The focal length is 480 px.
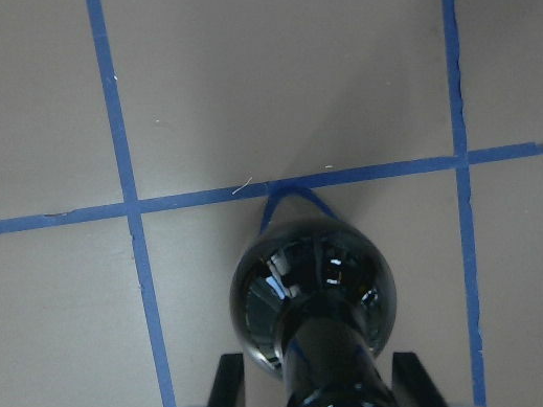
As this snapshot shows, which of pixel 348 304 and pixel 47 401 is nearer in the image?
pixel 348 304

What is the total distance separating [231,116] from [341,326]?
217 mm

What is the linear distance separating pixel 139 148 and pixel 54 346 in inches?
6.55

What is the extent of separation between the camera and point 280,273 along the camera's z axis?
197 millimetres

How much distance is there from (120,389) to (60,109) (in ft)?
0.71

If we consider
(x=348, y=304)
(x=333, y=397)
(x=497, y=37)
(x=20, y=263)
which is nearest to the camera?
(x=333, y=397)

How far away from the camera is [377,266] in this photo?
206 millimetres

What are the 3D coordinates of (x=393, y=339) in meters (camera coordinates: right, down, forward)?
(0.094, 0.104, 0.368)

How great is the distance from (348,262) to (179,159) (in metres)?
0.19

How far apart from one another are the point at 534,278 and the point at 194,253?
256 millimetres

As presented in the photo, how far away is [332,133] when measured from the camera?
34.5 centimetres

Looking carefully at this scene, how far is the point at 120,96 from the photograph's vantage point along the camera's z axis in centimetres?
34.3

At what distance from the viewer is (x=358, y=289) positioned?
0.641ft

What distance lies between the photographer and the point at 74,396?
0.38 meters

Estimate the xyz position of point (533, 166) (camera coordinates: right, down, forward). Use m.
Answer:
(0.190, -0.027, 0.347)

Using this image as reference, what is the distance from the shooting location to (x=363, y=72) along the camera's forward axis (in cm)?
33.8

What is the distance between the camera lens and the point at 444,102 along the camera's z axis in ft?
1.12

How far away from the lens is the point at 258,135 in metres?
0.35

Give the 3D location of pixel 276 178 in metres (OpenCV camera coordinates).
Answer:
(0.004, -0.018, 0.350)

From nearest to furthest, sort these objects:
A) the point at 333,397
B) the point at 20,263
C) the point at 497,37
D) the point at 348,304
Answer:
the point at 333,397 → the point at 348,304 → the point at 497,37 → the point at 20,263

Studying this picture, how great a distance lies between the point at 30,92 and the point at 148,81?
83 millimetres

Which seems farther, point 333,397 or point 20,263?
point 20,263

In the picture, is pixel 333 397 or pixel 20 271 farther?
pixel 20 271
